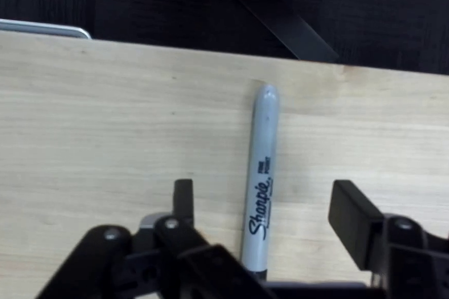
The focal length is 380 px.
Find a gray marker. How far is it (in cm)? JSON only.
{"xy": [267, 101], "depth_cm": 17.3}
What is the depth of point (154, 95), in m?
0.17
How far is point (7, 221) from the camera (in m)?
0.17
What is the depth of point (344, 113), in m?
0.18
